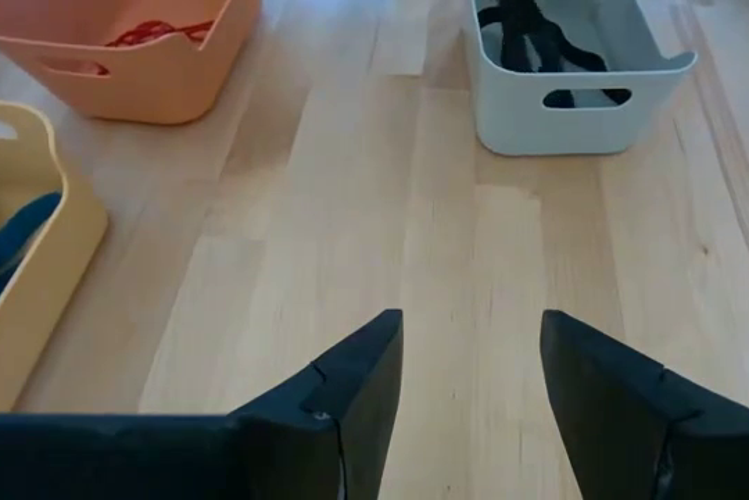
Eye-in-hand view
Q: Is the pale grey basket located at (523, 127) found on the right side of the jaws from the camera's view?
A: Yes
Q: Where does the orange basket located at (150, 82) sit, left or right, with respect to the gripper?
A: Left
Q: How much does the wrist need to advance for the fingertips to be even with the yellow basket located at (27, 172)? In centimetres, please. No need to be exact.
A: About 19 centimetres
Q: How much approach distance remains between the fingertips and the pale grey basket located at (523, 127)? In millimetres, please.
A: About 230 millimetres
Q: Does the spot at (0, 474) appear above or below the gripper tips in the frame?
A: Below
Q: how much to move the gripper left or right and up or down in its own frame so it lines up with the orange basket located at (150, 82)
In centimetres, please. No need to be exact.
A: Left 20 centimetres / up 6 centimetres
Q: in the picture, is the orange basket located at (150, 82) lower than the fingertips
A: No
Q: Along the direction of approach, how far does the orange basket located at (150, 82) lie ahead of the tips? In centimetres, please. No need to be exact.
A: About 23 centimetres
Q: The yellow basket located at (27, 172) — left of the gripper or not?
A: Yes
